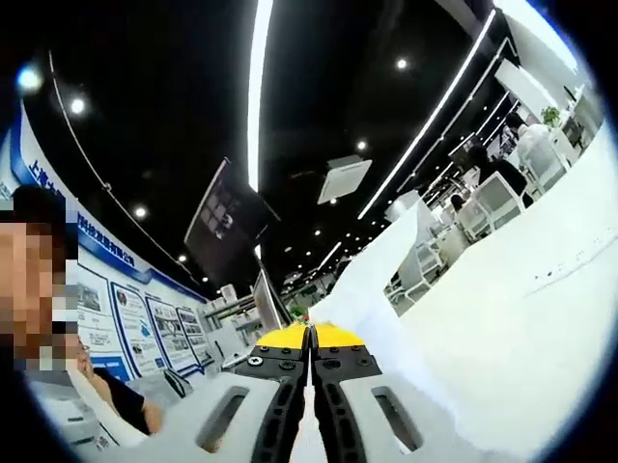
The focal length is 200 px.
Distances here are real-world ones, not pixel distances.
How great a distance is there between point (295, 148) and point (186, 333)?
11.632ft

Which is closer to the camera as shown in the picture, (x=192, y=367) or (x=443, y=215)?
(x=192, y=367)

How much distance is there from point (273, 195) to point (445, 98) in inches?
148.71

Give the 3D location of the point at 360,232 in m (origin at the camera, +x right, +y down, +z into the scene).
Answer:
(1.549, -0.039, 6.030)

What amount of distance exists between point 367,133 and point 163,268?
4441mm

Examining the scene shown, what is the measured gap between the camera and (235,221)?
82.3 cm

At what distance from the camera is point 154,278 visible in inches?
99.54

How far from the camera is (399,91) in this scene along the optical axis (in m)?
2.364

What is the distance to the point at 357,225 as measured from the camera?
590.3 centimetres

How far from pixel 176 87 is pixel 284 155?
1.820 meters

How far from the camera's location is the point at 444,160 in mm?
5365

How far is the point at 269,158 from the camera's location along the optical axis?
270.8 centimetres

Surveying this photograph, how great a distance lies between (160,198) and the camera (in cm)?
227.0

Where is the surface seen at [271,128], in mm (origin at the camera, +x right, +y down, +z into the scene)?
(-470, -1321, 2270)

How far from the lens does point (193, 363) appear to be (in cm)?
231.3

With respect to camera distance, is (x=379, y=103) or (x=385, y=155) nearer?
(x=379, y=103)
